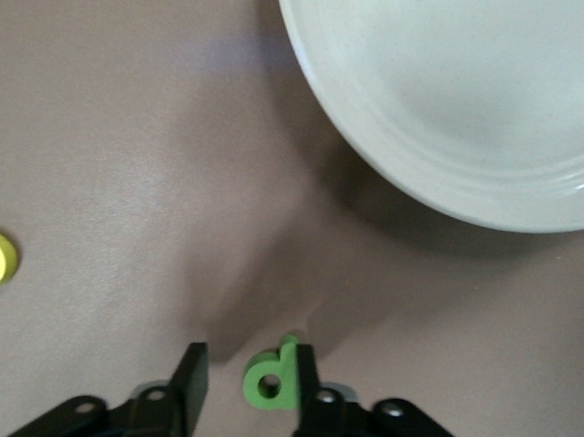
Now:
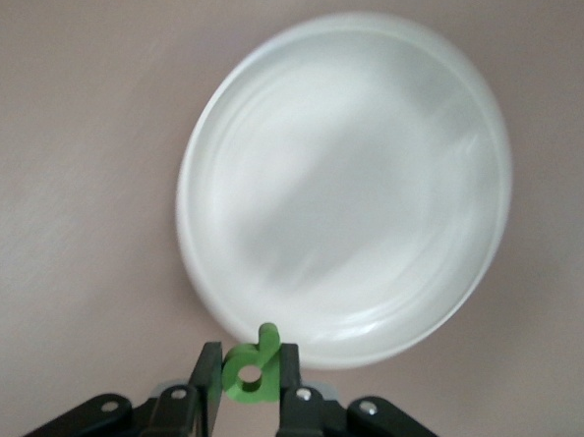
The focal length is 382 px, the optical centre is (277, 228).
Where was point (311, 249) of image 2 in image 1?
[484, 54]
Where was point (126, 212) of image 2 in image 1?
[194, 40]
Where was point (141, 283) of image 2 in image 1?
[231, 149]
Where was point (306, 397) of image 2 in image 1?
on the gripper
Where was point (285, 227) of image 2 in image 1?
[438, 21]
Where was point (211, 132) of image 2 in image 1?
out of view
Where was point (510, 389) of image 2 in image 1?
out of view
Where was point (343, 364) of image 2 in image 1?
[574, 229]
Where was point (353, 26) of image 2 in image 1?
out of view
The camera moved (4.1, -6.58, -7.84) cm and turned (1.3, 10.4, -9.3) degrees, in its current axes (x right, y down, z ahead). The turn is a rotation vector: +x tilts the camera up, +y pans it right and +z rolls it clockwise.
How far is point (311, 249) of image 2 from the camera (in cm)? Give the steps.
In image 1: (484, 54)
Lens distortion: small
With the camera's turn undone = (484, 54) rotated by (-1.3, -10.4, 9.3) degrees = (422, 105)
Shift in y = 105 - 249 = -144 px
Pixels from centre = 105 - 228 = -123 px
Depth = (focal length · move down - pixels from centre · move ahead) / shift = (382 · (-6.58) - (-123) · (-7.84)) / (-144) = (-2513.56 - 964.32) / (-144) = -3477.88 / (-144) = 24.2 cm
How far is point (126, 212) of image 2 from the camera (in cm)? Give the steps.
In image 1: (194, 40)
Lens distortion: small
With the camera's turn undone = (194, 40) rotated by (-1.3, -10.4, 9.3) degrees = (152, 24)
Shift in y = 24 - 212 = -188 px
Pixels from centre = 24 - 228 = -204 px
Depth = (focal length · move down - pixels from centre · move ahead) / shift = (382 · (-6.58) - (-204) · (-7.84)) / (-188) = (-2513.56 - 1599.36) / (-188) = -4112.92 / (-188) = 21.9 cm
